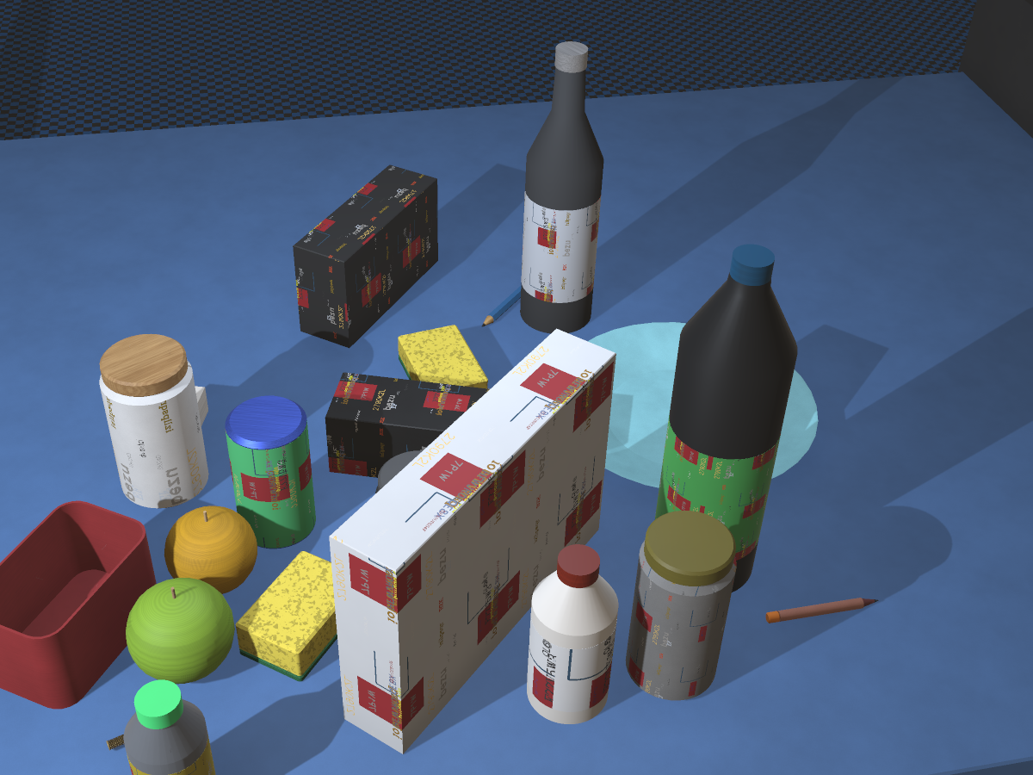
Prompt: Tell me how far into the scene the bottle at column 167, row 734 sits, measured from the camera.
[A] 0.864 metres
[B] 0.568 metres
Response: A

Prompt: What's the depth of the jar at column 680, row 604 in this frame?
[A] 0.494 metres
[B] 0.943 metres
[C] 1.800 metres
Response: B

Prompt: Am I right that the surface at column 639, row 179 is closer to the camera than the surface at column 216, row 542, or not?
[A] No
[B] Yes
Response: A

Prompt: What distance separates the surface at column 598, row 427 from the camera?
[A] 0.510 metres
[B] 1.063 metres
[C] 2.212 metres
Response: B

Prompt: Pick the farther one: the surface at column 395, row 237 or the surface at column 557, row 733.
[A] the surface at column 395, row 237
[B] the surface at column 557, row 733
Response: A

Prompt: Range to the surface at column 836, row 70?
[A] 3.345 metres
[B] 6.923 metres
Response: A

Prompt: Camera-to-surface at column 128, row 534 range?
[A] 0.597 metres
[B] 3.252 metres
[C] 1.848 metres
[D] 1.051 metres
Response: D

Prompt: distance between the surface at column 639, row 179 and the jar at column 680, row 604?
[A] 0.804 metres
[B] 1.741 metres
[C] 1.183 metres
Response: A

